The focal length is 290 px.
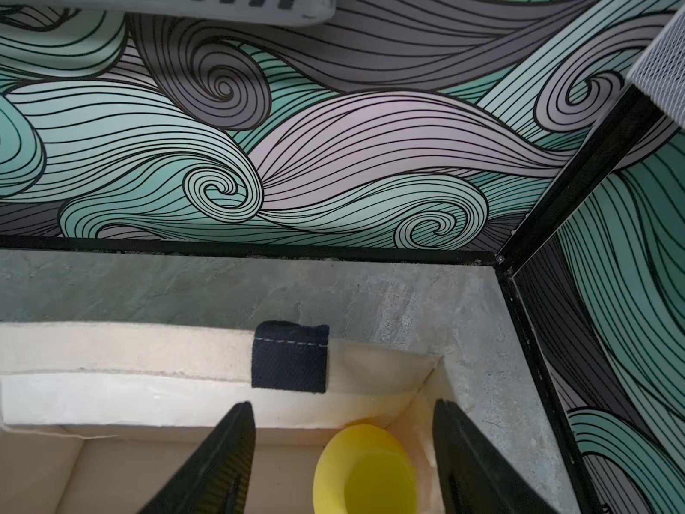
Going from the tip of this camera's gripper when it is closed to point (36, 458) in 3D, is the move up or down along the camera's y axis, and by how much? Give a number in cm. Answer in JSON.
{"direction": "down", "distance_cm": 11.1}

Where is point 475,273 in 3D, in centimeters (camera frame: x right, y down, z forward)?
(21.9, 2.5, 47.9)

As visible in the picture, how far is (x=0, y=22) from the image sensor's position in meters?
0.271

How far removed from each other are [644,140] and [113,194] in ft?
2.221

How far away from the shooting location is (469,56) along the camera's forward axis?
29.0 cm

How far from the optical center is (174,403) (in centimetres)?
15.4

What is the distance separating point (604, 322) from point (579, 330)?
1.54 inches

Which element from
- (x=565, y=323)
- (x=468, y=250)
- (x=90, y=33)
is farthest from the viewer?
(x=468, y=250)

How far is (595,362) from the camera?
0.372 meters

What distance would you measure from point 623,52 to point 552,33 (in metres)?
0.079

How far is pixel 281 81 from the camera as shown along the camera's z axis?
1.020 feet

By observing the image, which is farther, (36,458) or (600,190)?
(600,190)

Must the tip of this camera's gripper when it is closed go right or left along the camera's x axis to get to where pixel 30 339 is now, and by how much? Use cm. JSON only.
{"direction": "left", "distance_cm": 15.8}

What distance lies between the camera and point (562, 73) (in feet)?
0.991

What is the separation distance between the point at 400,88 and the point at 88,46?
1.068ft

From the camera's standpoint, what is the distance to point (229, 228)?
0.473m

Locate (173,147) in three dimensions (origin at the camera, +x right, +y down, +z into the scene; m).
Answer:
(-0.221, -0.134, 0.371)

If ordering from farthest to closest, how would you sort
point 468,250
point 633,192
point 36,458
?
1. point 468,250
2. point 633,192
3. point 36,458

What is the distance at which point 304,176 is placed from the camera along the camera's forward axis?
1.329 ft

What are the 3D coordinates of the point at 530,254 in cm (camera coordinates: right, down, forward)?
(30.8, -0.4, 48.0)

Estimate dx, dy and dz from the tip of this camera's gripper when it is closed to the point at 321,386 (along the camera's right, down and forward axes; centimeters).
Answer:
(-1.0, 1.1, 5.1)

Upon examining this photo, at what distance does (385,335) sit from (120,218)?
452 mm

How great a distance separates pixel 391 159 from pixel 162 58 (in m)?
0.278

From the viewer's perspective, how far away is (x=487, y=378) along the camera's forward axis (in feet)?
1.271

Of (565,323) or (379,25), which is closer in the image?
(379,25)

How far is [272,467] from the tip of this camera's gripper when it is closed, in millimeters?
280

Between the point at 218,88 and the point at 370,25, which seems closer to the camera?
the point at 370,25
